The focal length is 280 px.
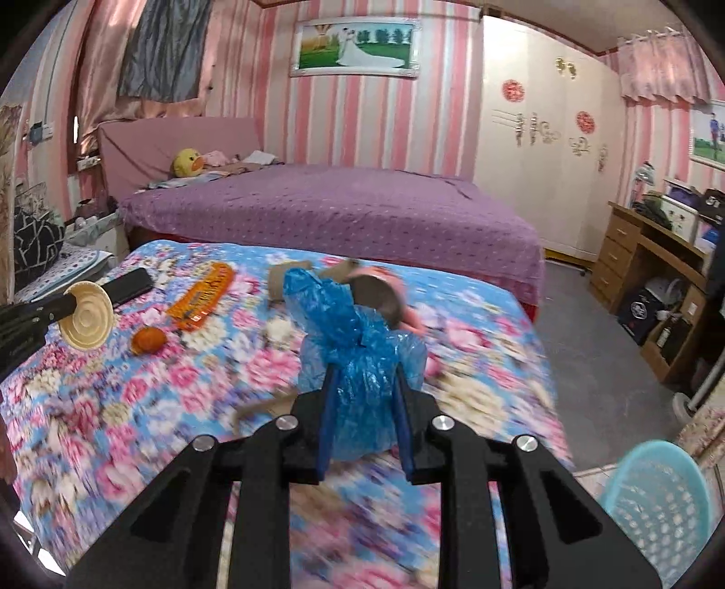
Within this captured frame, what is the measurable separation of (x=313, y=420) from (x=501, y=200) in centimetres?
243.6

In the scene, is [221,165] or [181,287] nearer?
[181,287]

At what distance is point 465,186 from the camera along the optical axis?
5.781 feet

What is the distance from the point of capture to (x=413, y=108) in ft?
7.47

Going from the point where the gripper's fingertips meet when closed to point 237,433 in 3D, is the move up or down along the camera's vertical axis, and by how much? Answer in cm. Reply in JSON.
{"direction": "down", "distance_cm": 7.0}

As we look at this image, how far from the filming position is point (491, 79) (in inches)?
60.93

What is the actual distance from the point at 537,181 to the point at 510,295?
2.16 m

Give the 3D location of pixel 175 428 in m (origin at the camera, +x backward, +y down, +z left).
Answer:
(-0.176, 0.110, 0.158)

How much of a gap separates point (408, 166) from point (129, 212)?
8.068 feet

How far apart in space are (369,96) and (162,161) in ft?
6.60

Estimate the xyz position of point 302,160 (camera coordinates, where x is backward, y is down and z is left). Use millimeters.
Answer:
(-2709, -1483, 652)

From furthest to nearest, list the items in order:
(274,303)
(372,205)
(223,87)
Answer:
1. (223,87)
2. (372,205)
3. (274,303)

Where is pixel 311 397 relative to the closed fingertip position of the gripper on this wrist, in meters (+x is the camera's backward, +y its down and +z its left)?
(0.038, -0.002, 0.019)

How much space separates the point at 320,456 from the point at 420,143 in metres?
2.92

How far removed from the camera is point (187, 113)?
1.56 meters

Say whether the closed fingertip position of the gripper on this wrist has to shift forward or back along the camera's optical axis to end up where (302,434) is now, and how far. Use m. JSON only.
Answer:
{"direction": "back", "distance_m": 0.056}

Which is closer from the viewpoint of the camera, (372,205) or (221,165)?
(372,205)

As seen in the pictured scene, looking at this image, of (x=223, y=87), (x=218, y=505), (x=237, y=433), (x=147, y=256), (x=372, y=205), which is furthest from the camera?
(x=223, y=87)

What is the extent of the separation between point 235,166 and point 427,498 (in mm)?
2375

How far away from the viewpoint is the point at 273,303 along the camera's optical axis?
1.122 ft

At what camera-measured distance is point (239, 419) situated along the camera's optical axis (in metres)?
0.20

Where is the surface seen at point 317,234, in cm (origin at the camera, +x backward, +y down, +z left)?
(-98.6, -22.7, 16.6)

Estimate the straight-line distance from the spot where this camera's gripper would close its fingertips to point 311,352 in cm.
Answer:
2.8

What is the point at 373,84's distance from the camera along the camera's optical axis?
2.20 metres

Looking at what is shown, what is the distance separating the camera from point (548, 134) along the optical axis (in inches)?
65.23

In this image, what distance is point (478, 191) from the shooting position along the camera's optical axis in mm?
1579

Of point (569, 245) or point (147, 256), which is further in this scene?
point (569, 245)
